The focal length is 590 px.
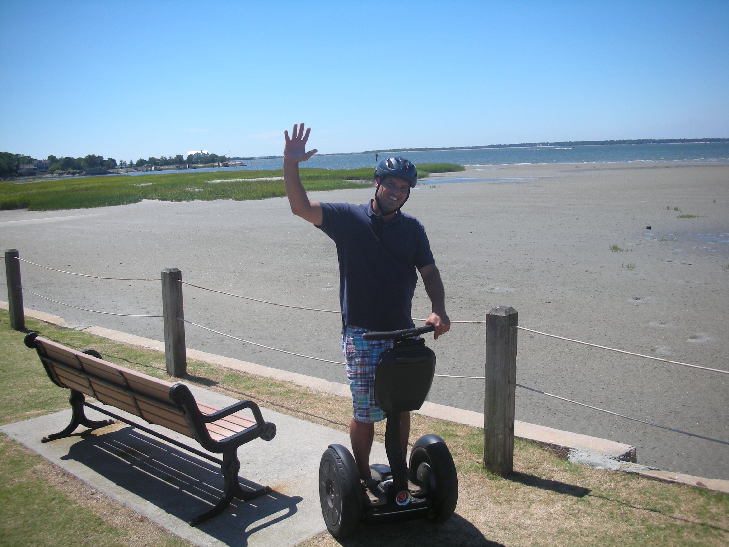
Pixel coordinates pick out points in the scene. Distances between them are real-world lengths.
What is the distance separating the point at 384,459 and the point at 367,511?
100cm

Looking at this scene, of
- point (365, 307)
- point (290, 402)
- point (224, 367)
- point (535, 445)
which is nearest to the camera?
point (365, 307)

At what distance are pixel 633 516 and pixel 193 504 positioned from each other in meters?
2.53

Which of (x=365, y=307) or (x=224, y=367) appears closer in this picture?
(x=365, y=307)

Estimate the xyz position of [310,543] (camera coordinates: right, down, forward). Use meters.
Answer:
(-0.28, 1.42, 3.08)

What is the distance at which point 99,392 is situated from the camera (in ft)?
13.1

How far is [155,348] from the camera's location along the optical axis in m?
7.08

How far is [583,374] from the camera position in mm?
6367

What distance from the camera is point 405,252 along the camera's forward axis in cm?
309

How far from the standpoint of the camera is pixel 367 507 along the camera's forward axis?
117 inches

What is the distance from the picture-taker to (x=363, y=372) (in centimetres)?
301

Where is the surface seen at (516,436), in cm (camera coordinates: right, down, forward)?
(115, 123, 443)

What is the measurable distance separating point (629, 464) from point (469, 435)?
1.12 metres

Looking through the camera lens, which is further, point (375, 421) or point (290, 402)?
point (290, 402)

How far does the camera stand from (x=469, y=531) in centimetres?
315

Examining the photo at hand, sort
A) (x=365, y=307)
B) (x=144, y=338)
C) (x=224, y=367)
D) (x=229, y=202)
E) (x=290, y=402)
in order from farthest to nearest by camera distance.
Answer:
(x=229, y=202)
(x=144, y=338)
(x=224, y=367)
(x=290, y=402)
(x=365, y=307)

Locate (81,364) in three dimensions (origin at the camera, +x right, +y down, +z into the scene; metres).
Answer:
(-1.93, 0.62, 3.98)

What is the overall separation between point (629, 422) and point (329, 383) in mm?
2816

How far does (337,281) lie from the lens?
1109 cm

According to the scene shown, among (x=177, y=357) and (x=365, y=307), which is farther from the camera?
(x=177, y=357)

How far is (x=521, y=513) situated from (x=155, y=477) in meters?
2.33

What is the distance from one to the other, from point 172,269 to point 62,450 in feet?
7.53

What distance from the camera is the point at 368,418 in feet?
9.97
